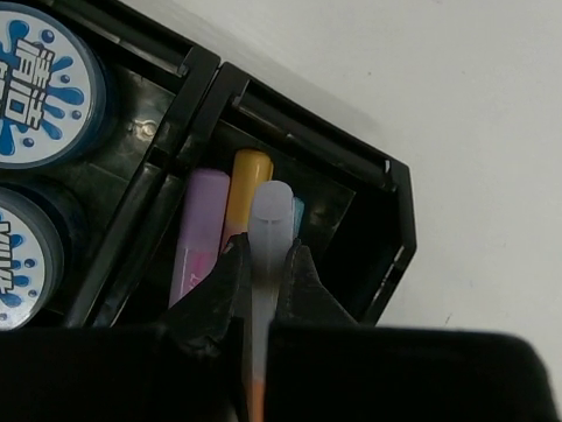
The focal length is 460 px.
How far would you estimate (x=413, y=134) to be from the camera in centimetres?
29.1

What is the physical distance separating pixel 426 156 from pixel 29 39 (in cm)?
22.8

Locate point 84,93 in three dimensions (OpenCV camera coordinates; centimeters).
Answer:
(-7.9, -4.7, 18.3)

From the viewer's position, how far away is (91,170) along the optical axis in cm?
25.6

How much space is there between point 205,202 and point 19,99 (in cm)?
10.3

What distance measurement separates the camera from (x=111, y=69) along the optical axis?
0.244m

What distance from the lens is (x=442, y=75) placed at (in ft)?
0.945

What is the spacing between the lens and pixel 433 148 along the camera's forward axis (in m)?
0.295

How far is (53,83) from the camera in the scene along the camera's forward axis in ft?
0.592

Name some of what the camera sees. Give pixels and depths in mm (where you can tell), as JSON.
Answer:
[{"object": "pink-orange highlighter", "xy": [271, 217], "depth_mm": 133}, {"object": "orange stick", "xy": [248, 170], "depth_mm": 253}, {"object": "lilac stick", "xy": [198, 225], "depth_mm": 254}, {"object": "light-blue stick", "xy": [299, 208]}]

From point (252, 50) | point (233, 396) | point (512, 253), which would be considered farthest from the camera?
point (512, 253)

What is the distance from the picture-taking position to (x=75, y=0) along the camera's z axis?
0.207 metres

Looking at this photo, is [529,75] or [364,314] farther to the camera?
[529,75]

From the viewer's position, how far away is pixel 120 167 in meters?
0.258

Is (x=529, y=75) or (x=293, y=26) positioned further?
(x=529, y=75)

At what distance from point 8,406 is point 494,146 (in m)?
0.322

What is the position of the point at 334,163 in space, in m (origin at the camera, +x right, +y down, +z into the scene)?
(0.028, -0.025, 0.242)

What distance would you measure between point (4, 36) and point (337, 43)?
0.174 metres
